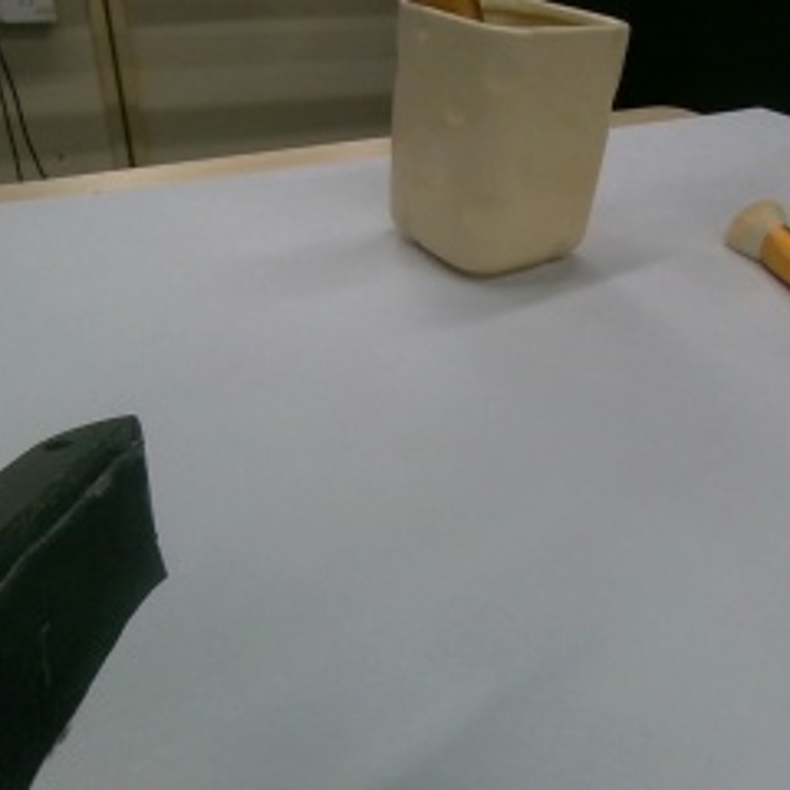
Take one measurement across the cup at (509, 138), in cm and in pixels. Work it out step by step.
Physical size ~ 9.6 cm
Endpoints: (393, 138), (604, 138)
Size in the image = 604 - 393 = 211 px
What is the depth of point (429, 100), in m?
0.308
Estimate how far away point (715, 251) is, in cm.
38.7
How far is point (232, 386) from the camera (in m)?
0.259
